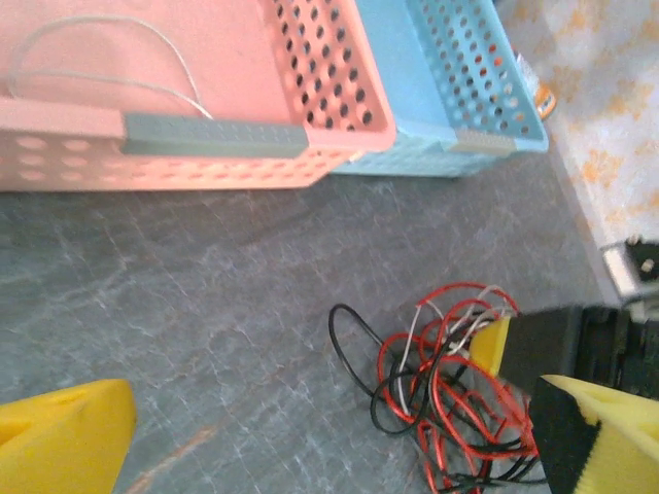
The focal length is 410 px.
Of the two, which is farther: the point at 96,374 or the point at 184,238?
the point at 184,238

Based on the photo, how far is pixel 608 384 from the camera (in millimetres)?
196

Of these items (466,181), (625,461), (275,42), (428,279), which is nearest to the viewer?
(625,461)

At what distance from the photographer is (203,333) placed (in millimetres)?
219

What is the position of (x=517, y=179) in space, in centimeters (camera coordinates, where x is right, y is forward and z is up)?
(23.3, 48.7, 8.3)

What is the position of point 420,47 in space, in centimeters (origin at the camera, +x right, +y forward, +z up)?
(10.6, 44.6, 22.2)

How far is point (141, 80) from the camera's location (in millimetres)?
240

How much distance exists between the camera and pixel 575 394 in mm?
78

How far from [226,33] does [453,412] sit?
12.63 inches

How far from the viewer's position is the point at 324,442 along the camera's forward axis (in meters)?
0.240

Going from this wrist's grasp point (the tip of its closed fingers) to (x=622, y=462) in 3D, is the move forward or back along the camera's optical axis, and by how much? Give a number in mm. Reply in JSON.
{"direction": "back", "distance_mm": 29}

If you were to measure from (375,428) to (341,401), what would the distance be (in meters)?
0.032

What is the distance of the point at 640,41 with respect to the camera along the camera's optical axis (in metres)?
0.528

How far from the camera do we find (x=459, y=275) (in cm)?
36.4

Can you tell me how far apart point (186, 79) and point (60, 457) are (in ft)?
0.789

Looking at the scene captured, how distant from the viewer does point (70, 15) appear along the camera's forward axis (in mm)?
227

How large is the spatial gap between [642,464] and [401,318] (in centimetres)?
24.6

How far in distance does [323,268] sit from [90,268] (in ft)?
0.463

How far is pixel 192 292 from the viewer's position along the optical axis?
0.729ft

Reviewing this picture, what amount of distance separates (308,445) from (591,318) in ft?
0.556

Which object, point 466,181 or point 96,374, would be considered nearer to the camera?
point 96,374

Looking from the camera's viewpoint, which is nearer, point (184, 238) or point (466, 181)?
point (184, 238)

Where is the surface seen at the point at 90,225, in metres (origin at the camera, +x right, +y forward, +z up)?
(-0.119, 0.204, 0.011)

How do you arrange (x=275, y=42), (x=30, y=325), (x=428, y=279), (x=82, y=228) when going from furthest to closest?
(x=428, y=279) → (x=275, y=42) → (x=82, y=228) → (x=30, y=325)

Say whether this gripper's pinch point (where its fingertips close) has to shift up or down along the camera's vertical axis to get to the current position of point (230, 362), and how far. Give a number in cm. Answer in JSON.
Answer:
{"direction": "down", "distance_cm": 2.8}

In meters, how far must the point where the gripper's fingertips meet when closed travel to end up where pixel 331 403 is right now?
0.168

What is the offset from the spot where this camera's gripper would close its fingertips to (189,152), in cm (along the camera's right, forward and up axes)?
(-5.5, 6.9, 7.3)
